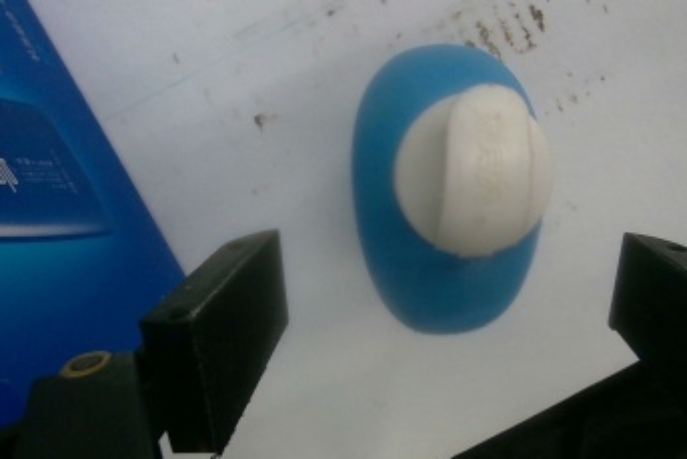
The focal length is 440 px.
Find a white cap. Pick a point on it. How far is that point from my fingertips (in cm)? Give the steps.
Where the fingertips would meet: at (443, 269), depth ~ 11.4 cm
White cap: at (473, 163), depth ~ 7.8 cm
Forward = object depth - fingertip depth = 7.8 - 11.4 = -3.6 cm
Right of the fingertips ~ 0.2 cm
Down from the fingertips ~ -2.1 cm
Distance = sqrt(forward**2 + right**2 + down**2) = sqrt((-3.6)**2 + 0.2**2 + (-2.1)**2) = 4.2 cm
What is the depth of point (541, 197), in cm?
8.6
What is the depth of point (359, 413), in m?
0.292
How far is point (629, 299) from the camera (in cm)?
9.8
